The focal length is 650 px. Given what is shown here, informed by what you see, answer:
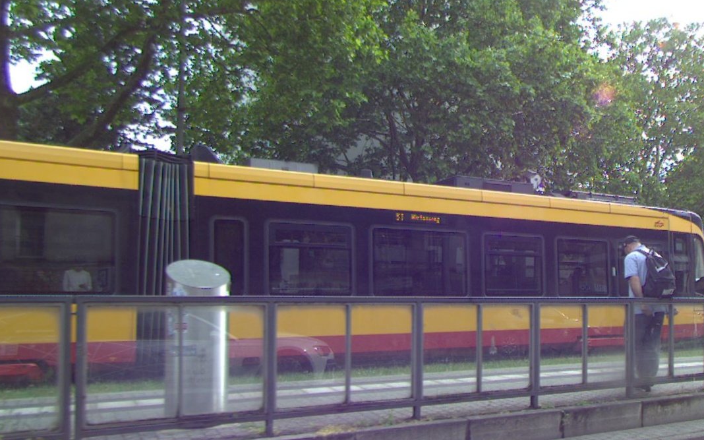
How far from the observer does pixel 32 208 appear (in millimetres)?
10394

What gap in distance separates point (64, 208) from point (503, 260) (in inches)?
336

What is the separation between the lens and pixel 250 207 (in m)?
10.7

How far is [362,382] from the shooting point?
19.9ft

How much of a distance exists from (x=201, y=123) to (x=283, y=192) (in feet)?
66.5

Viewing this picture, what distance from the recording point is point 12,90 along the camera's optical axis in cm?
1896

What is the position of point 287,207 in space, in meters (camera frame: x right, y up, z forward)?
(-1.02, 0.18, 11.02)

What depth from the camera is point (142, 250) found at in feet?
33.1

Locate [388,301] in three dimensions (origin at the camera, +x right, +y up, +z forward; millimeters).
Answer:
(649, -1371, 11389)

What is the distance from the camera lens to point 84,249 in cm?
972

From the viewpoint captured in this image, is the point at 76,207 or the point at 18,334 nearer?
the point at 18,334

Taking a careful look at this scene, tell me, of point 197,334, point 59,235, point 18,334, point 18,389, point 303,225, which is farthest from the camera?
point 303,225

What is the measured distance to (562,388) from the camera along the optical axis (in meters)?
5.96

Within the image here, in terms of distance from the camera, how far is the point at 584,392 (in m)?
5.74

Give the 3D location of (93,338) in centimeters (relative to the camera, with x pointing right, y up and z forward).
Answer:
(-359, -163, 972)

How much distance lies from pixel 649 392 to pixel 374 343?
234 inches

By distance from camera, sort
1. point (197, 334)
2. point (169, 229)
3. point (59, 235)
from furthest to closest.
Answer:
point (59, 235) > point (169, 229) > point (197, 334)

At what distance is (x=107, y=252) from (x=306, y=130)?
16258 mm

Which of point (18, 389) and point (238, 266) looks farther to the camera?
point (238, 266)

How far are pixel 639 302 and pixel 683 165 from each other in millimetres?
43910

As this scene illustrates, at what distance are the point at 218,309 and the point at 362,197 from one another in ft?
22.0

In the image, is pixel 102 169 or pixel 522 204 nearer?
pixel 102 169

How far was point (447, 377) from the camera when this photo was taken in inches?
256
